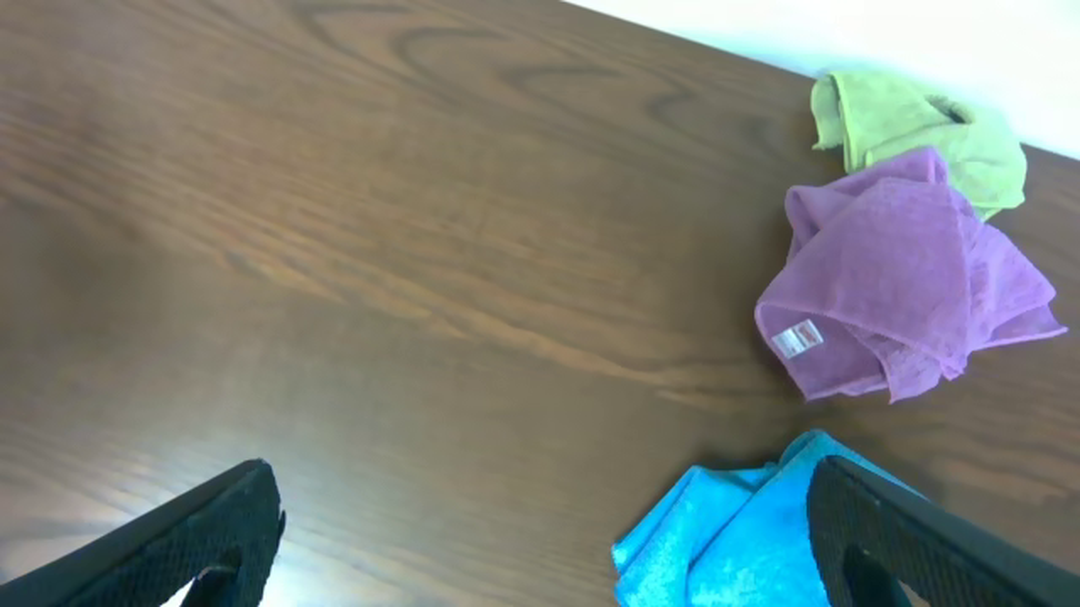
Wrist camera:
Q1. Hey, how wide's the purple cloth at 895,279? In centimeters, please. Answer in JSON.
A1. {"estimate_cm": 20.6}

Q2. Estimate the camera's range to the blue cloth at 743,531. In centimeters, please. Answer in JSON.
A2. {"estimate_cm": 34.6}

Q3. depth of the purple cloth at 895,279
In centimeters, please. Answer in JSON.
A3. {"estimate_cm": 40.0}

